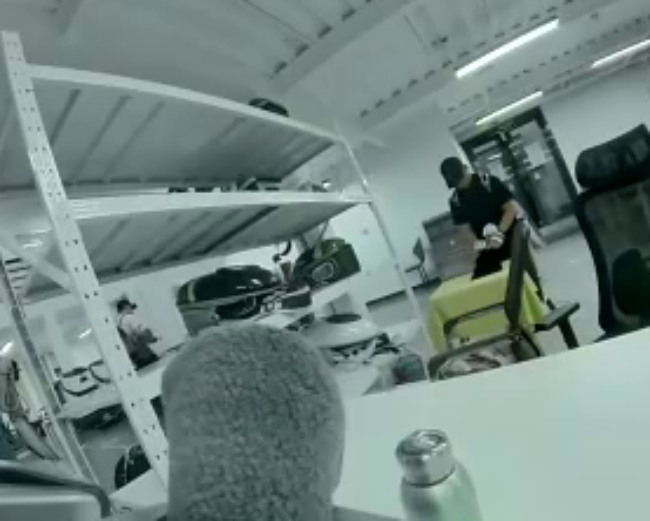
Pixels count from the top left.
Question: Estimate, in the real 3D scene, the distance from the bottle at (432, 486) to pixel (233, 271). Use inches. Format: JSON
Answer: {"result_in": 45.9}

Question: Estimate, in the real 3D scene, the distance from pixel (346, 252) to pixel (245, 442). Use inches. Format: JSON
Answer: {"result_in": 83.7}

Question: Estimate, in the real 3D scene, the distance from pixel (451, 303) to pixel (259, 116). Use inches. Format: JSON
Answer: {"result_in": 67.6}

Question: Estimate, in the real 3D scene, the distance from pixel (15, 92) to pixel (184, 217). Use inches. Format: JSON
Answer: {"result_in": 24.4}

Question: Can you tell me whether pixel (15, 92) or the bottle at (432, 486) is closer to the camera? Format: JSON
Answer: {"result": "bottle at (432, 486)"}

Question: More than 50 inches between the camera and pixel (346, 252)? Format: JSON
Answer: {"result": true}

